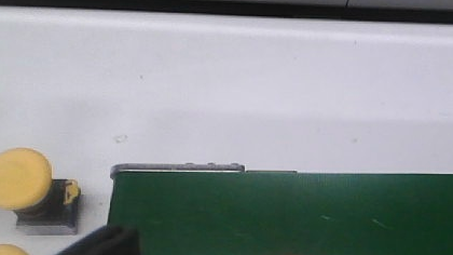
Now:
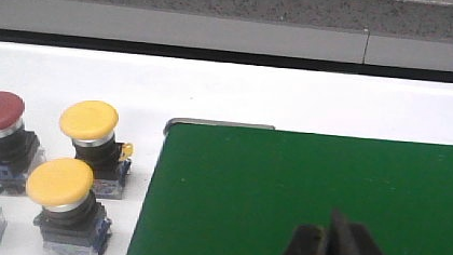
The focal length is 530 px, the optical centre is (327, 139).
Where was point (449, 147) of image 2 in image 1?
[450, 174]
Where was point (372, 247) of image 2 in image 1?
on the gripper
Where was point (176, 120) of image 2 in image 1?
[122, 168]
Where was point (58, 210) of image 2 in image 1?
out of view
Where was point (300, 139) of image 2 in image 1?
[275, 180]
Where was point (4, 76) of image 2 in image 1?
out of view
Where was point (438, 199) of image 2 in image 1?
[436, 254]
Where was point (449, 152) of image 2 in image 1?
[450, 183]
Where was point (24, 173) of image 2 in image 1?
out of view
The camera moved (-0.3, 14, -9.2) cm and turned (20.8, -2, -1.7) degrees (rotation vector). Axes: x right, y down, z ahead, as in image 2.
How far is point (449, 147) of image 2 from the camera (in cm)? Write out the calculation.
Match in image 1: (450, 174)
Lens distortion: small
Corrected for the turn = (450, 174) rotated by (-20.8, 2, 1.7) degrees = (479, 387)
Disparity in y = 387 - 147 = 240 px
Pixels from centre = 387 - 139 = 248 px
Depth = (focal length × move down - pixels from centre × move ahead) / disparity = (530 × 14 - 248 × (-9.2)) / 240 = (7420 - (-2281.6)) / 240 = 9701.6 / 240 = 40.4 cm
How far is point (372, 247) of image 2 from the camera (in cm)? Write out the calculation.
Match in image 1: it moves with the camera, so can't triangulate
Estimated depth ≈ 9.9 cm
